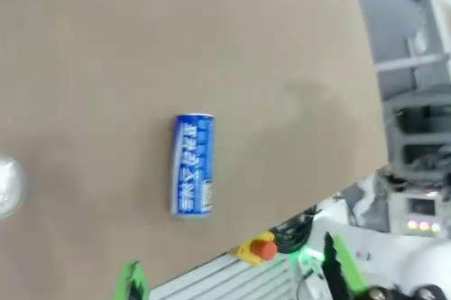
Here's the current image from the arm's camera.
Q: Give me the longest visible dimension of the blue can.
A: 13.3cm
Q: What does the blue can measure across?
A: 5.2cm
